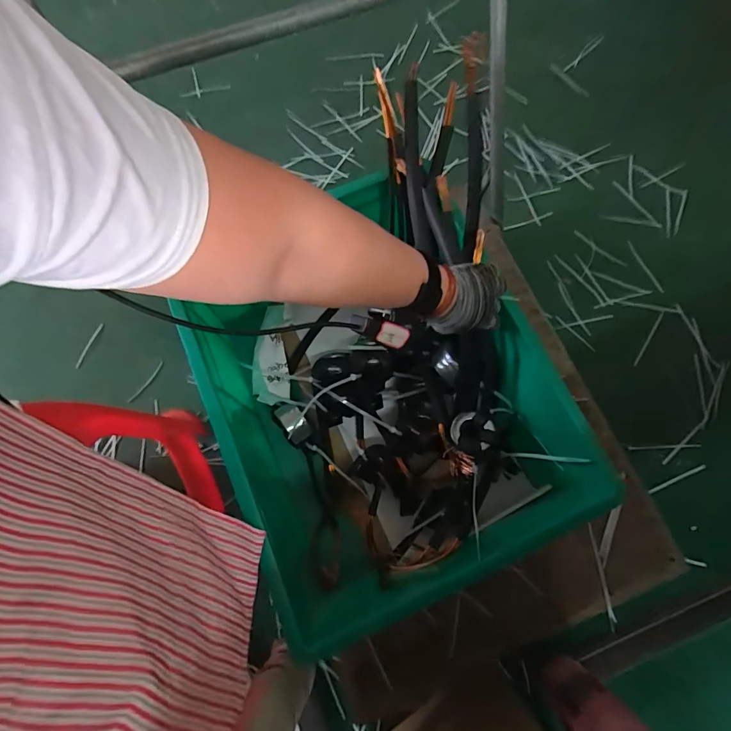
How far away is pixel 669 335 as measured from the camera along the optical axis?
95.5cm

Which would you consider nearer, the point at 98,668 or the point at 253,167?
the point at 253,167

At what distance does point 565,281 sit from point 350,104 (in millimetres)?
727

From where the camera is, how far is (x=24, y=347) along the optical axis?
88.3 cm

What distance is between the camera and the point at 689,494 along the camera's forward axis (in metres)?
0.827

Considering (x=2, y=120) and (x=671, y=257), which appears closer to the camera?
(x=2, y=120)

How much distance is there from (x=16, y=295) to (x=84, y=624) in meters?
0.821

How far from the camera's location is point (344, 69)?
122.1cm

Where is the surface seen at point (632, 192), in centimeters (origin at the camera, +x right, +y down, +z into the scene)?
(65.0, -42.2, 103.4)

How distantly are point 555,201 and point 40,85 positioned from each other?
1.100 metres

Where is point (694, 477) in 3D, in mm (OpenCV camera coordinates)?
(647, 221, 833)

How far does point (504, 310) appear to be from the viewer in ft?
1.836

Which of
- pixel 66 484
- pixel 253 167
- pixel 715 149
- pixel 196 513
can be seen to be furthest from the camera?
pixel 715 149

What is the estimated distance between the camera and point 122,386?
3.037ft

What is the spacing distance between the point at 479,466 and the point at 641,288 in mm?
659

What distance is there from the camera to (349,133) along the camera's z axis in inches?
42.63

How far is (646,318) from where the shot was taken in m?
0.918

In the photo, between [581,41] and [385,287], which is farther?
[581,41]

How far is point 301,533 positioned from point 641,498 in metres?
0.557

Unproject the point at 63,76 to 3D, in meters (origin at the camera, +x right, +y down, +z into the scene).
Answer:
(-0.105, -0.101, 0.147)

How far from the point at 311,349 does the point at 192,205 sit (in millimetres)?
554

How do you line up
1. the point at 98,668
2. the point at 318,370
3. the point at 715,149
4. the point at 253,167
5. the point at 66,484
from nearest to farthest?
the point at 253,167
the point at 98,668
the point at 66,484
the point at 318,370
the point at 715,149

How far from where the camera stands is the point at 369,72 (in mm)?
1216
